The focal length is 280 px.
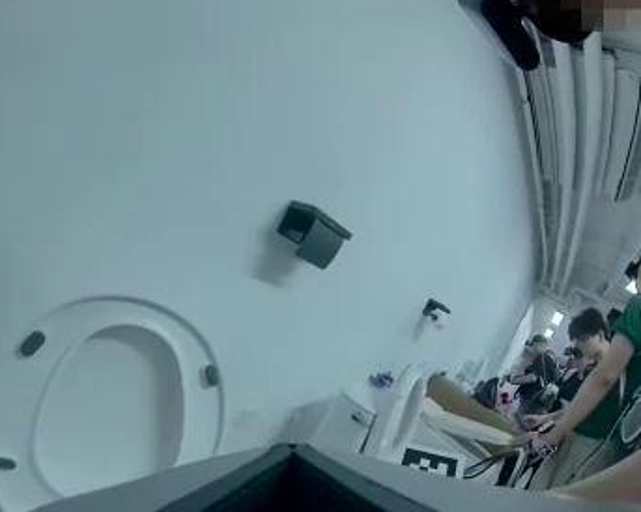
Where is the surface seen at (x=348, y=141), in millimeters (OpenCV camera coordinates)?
(90, -361, 878)

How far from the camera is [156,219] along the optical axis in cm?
57.5

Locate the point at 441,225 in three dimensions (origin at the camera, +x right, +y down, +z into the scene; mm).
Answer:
(615, -166, 1412)

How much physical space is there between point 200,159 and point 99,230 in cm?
27.4

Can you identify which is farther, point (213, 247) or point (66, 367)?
point (213, 247)

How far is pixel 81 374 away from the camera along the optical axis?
0.29m

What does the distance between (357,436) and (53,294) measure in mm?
1039

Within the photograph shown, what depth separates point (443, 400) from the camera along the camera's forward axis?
6.594ft

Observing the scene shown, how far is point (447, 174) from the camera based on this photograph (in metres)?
1.32

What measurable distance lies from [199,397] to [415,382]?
91.1 cm

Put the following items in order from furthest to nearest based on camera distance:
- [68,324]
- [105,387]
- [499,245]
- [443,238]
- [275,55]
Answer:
[499,245] > [443,238] > [275,55] > [105,387] > [68,324]

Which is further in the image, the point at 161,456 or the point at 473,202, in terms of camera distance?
the point at 473,202

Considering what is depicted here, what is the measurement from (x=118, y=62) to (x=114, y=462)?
74.8 cm

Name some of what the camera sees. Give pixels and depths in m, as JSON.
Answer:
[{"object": "white wall", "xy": [62, 107], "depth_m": 0.394}]

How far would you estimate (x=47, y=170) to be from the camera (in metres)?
0.41

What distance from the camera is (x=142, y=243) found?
1.860 feet

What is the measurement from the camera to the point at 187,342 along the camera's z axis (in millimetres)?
382

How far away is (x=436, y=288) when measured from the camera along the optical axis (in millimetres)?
1599
